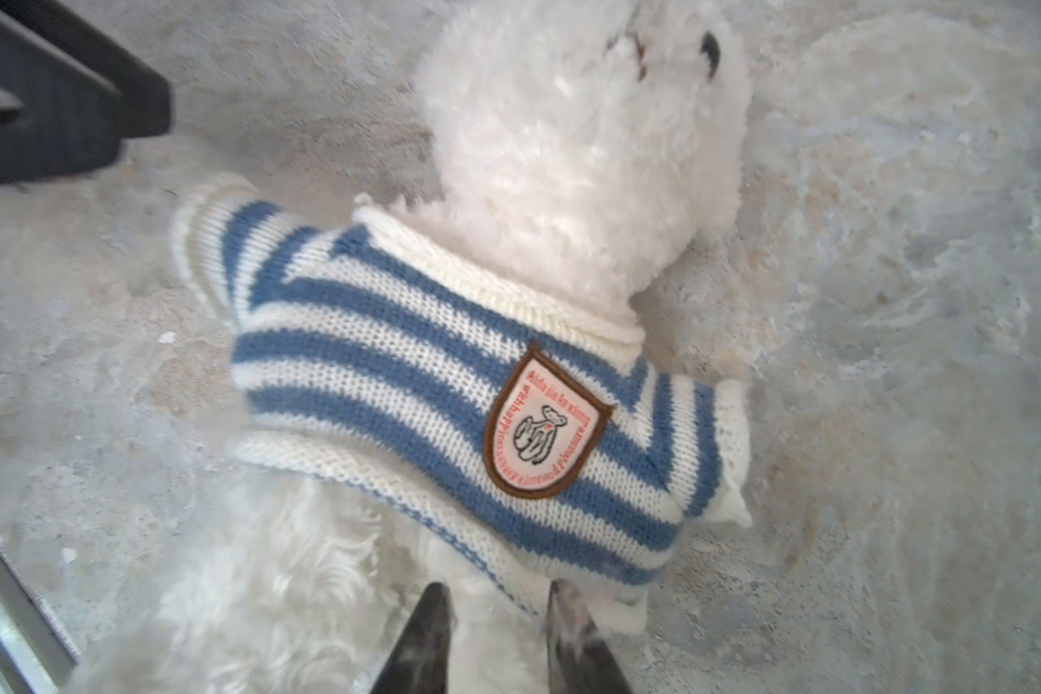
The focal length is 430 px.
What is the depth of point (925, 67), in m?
0.214
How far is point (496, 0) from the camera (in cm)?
14.5
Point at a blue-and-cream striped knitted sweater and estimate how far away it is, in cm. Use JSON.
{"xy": [387, 339], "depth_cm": 12.0}
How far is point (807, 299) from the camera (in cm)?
19.8
